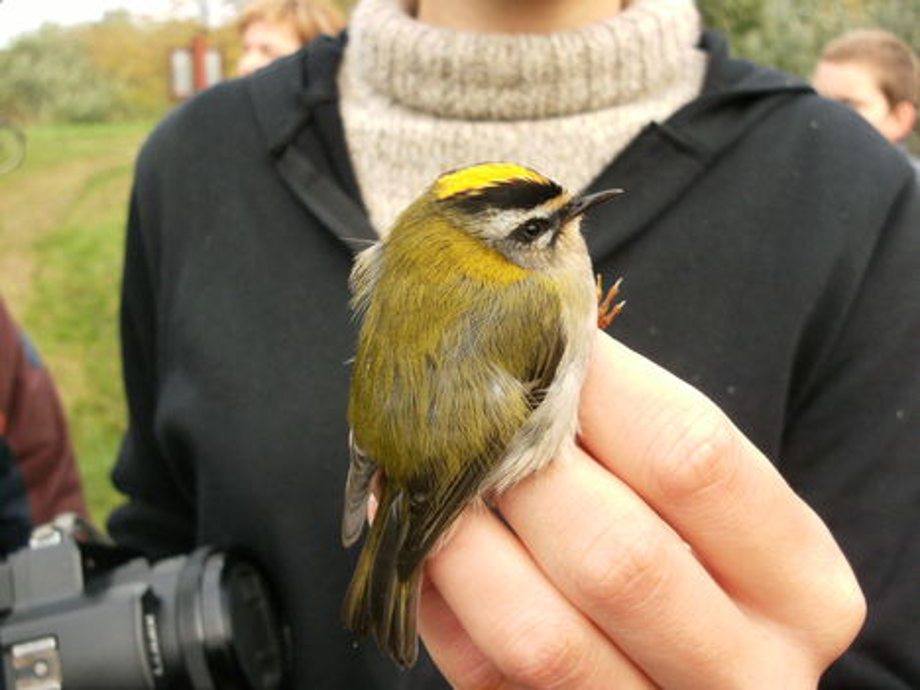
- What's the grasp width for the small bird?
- 4.1 centimeters
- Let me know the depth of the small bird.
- 24.6 centimeters
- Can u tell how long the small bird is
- 8.8 centimeters
